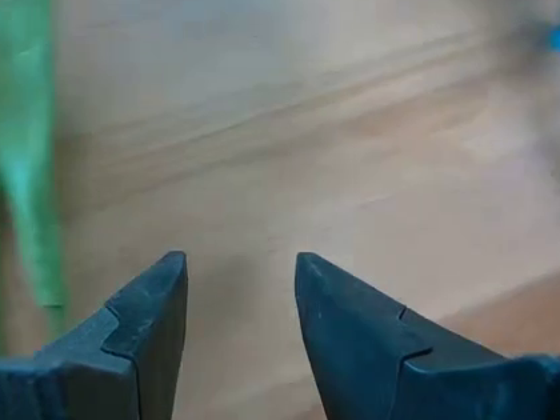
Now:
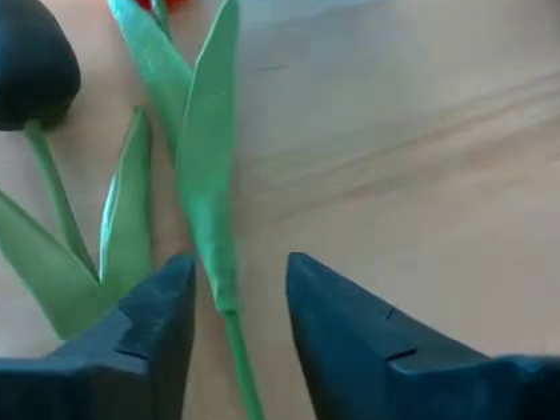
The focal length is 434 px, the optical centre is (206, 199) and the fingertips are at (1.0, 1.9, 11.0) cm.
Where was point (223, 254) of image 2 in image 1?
[45, 240]
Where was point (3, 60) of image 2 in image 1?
out of view
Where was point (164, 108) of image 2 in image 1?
out of view
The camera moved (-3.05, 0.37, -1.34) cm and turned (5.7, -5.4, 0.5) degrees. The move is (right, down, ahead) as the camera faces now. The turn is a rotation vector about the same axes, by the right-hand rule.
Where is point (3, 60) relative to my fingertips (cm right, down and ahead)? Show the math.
In image 1: out of view, so can't triangulate
Estimated depth: about 11.4 cm
Right of the camera = (x - centre x) * depth / focal length = (3 - 206) * 11.4 / 434 = -5.3 cm
Down from the camera = (y - centre y) * depth / focal length = (60 - 199) * 11.4 / 434 = -3.7 cm
From the fingertips = (right, down, depth) - fingertips = (-5.3, -3.7, 11.4) - (1.0, 1.9, 11.0) = (-6.3, -5.6, 0.4) cm
Between the fingers? no
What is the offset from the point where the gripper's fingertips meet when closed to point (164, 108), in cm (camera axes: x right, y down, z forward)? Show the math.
In image 1: out of view, so can't triangulate
Estimated depth: about 13.3 cm
Right of the camera = (x - centre x) * depth / focal length = (164 - 206) * 13.3 / 434 = -1.3 cm
Down from the camera = (y - centre y) * depth / focal length = (108 - 199) * 13.3 / 434 = -2.8 cm
From the fingertips = (right, down, depth) - fingertips = (-1.3, -2.8, 13.3) - (1.0, 1.9, 11.0) = (-2.3, -4.7, 2.3) cm
Between the fingers? no
